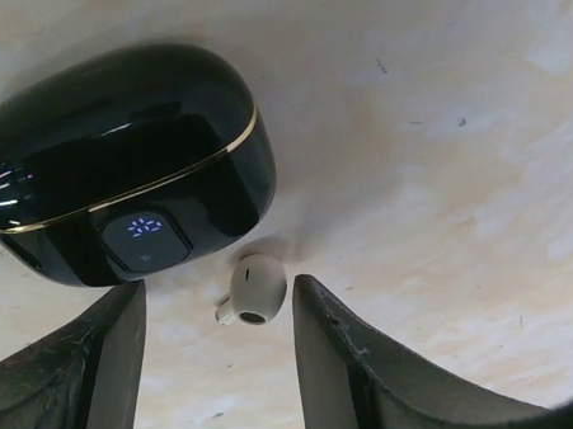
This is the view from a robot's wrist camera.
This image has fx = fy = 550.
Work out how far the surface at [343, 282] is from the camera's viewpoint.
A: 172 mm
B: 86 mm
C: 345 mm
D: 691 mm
A
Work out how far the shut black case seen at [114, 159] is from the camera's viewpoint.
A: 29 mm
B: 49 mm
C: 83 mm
C
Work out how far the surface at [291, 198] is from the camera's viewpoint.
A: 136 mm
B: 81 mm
A
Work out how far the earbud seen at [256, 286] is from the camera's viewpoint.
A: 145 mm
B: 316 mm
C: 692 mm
A
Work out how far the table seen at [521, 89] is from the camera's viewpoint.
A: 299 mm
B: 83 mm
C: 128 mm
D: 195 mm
C
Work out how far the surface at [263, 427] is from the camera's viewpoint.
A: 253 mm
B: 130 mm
A
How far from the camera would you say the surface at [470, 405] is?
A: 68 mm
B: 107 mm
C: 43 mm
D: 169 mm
A
